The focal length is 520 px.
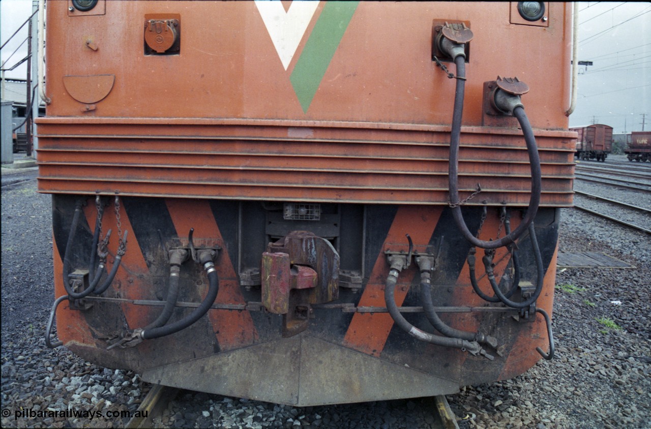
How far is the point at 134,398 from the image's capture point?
2.85 meters

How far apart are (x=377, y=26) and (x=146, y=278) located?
66.6 inches

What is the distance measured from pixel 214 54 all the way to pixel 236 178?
0.58m

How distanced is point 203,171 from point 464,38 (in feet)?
4.25

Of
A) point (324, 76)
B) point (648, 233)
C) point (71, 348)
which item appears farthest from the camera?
point (648, 233)

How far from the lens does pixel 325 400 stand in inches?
100

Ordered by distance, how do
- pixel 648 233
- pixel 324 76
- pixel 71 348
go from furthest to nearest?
pixel 648 233, pixel 71 348, pixel 324 76

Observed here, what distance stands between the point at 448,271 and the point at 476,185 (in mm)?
509

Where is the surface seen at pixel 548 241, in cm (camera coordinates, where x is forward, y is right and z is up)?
(269, 116, -14)

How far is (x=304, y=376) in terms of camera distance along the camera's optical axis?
8.49 ft

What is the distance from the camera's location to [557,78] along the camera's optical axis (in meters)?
2.48

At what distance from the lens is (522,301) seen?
106 inches

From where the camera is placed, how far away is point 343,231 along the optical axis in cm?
260

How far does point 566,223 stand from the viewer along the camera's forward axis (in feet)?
32.3

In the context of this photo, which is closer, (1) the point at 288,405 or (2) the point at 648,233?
(1) the point at 288,405

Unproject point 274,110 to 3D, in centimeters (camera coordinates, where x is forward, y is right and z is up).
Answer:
(232, -23, 47)

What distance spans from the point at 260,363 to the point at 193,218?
82 centimetres

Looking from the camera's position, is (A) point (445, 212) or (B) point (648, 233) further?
(B) point (648, 233)

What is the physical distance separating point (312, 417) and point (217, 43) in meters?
1.97

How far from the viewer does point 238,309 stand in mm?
2578

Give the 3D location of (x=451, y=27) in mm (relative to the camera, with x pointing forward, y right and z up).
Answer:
(2322, 567, 844)

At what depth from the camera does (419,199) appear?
7.78 feet
